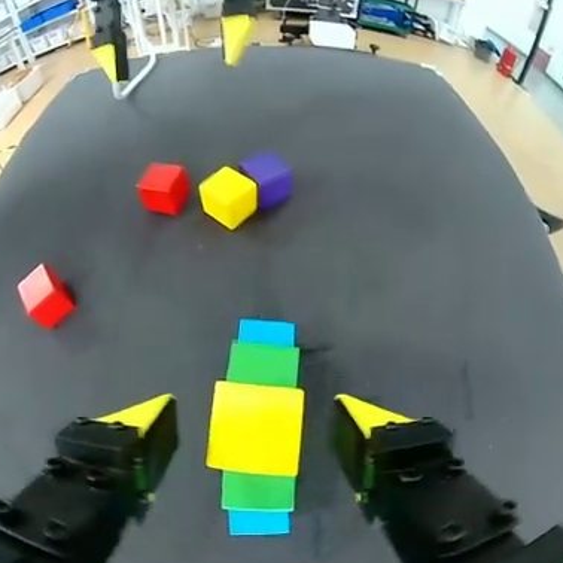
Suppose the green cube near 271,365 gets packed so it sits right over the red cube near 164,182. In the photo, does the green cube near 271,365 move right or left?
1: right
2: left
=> 2
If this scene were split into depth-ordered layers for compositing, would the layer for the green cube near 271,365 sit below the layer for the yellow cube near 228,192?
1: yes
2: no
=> 2
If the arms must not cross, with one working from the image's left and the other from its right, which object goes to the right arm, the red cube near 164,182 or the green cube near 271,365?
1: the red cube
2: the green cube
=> 2
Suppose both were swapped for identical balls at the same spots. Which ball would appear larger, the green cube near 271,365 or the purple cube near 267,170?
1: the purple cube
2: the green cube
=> 2
